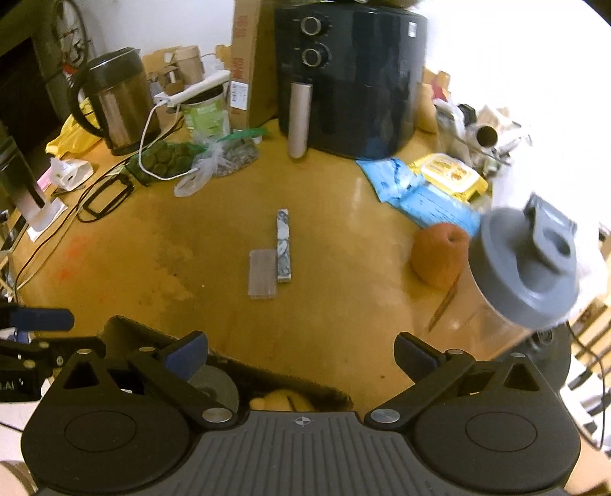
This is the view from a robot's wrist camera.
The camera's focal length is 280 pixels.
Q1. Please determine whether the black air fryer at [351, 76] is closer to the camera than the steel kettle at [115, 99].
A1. Yep

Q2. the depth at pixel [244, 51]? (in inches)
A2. About 16 inches

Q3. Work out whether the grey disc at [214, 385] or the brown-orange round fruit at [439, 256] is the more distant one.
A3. The brown-orange round fruit

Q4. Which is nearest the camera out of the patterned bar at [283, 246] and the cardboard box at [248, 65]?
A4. The patterned bar

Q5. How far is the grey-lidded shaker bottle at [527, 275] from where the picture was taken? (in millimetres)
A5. About 121 millimetres

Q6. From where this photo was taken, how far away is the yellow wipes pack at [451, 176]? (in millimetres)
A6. About 397 millimetres

